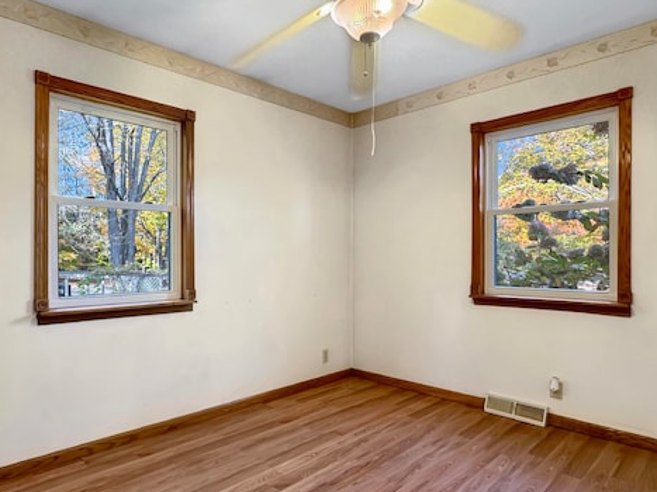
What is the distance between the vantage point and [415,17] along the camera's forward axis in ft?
8.15

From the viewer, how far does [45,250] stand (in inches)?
90.6

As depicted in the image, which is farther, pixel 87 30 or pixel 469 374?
pixel 469 374

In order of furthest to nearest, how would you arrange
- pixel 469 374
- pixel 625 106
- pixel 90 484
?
pixel 469 374 > pixel 625 106 > pixel 90 484

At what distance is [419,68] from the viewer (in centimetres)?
336

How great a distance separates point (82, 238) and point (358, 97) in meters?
2.57

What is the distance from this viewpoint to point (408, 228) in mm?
3923

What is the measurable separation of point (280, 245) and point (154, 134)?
4.39 feet

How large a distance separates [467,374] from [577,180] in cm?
163

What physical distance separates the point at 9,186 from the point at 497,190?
10.8ft

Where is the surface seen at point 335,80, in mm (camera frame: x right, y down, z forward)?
(45, -1318, 3520)

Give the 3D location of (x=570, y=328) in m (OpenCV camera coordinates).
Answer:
(1.62, 0.56, 3.13)

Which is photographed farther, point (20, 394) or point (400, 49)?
point (400, 49)

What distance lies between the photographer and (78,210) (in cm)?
251

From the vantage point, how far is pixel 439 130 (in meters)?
3.75

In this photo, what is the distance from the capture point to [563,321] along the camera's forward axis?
10.3 feet

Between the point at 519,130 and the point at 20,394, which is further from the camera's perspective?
the point at 519,130

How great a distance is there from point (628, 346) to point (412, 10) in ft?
7.89

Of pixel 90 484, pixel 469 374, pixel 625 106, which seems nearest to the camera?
pixel 90 484

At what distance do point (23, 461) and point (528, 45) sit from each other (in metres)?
3.97

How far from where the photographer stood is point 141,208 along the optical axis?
281 centimetres

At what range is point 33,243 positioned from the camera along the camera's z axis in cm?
226

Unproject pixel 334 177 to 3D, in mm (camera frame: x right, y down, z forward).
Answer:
(41, -648, 4184)
